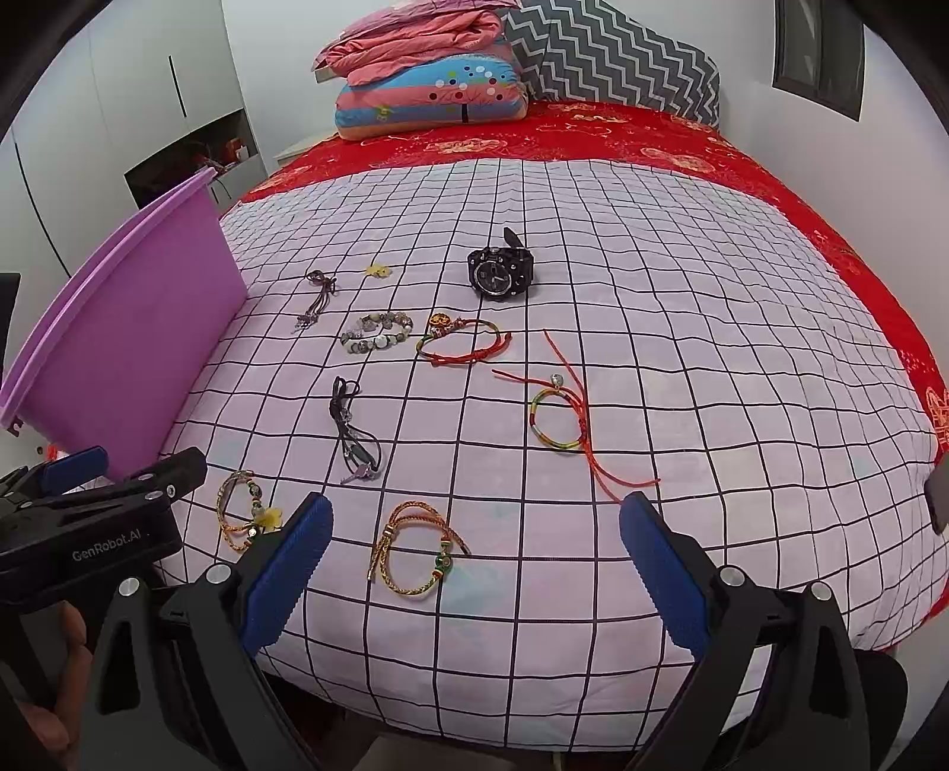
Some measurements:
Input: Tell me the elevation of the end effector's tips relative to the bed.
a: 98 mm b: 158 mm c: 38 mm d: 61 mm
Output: a
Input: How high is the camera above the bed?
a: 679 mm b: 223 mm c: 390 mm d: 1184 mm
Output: b
